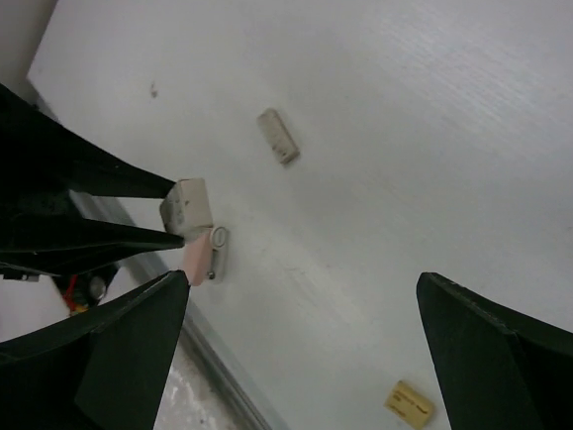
Input: Would a person carrying the pink eraser @ <197, 257> over to the beige eraser @ <406, 402> have to move it toward the right or the left side of the photo?
Output: Right.
Input: Would the beige eraser @ <406, 402> turn out too wide for fingers spreading to 4 centimetres? True or false?
Output: False.
Input: Down or up in the picture: which way must the pink eraser @ <197, 257> go to end up at the beige eraser @ <406, 402>?
Output: Down.
